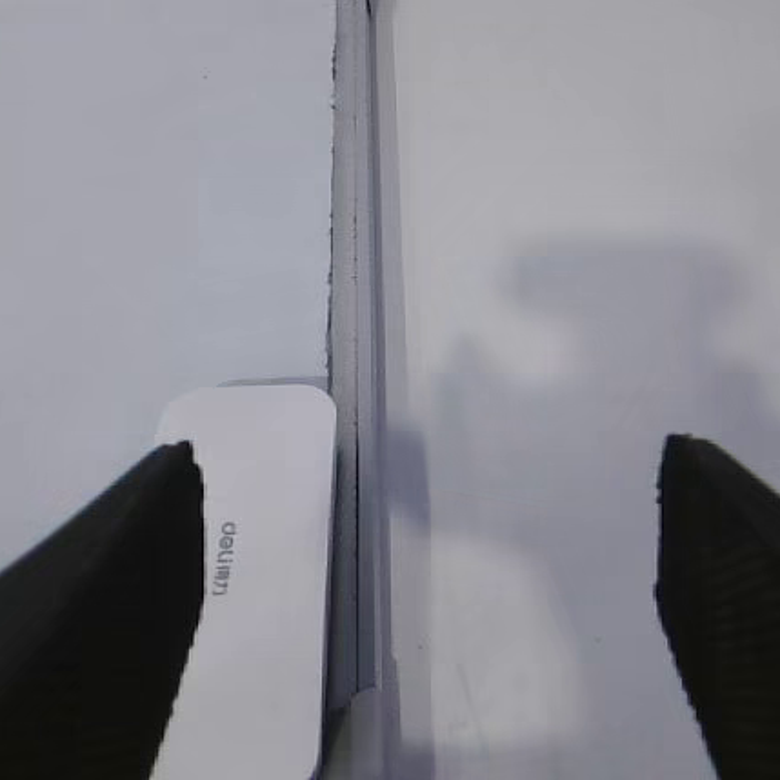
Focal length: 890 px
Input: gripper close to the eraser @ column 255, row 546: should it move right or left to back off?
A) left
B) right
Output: B
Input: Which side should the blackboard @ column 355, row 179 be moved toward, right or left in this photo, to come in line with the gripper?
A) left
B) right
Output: B
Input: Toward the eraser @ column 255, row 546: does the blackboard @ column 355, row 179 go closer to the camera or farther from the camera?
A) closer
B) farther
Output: A
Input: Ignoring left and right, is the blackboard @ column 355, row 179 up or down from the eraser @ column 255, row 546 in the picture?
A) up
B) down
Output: A
